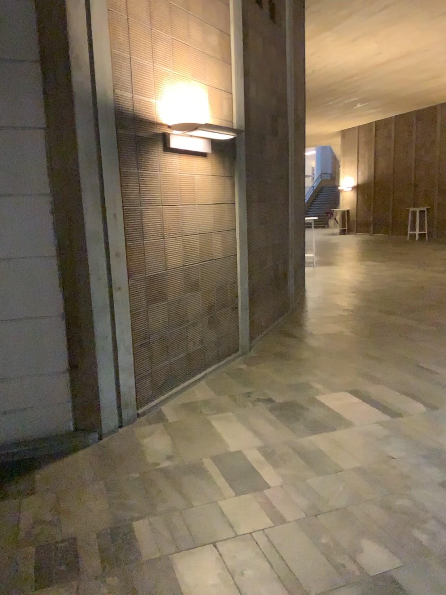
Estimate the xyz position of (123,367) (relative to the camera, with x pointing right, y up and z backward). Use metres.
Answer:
(-0.71, -0.55, -3.56)

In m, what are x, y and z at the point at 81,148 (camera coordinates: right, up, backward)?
(-0.89, 0.90, -3.11)

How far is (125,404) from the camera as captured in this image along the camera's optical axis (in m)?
3.59

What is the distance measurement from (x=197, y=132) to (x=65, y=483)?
2848mm

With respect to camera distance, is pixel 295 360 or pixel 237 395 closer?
pixel 237 395

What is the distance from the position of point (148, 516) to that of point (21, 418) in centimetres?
133

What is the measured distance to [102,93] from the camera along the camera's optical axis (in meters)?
3.16

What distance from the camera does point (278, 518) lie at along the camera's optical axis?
2449 mm

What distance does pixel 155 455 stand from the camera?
310 centimetres

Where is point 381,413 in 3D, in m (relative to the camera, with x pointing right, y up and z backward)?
(1.17, -0.90, -3.63)

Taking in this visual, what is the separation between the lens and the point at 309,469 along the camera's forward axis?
2898 millimetres

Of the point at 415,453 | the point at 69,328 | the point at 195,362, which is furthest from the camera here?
the point at 195,362

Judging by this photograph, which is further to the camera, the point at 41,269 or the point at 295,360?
the point at 295,360

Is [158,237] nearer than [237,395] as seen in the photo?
Yes

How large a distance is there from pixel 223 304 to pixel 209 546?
9.00 ft

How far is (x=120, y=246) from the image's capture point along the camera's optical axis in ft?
11.4

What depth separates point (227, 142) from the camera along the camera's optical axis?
4.64 meters

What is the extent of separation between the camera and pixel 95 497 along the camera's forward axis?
2.67 metres

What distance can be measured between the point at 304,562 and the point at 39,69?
308 centimetres

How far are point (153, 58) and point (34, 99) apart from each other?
39.2 inches

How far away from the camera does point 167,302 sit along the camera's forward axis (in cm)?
397

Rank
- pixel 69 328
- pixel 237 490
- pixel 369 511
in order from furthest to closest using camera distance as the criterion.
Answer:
pixel 69 328 > pixel 237 490 > pixel 369 511

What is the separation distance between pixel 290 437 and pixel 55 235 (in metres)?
2.05
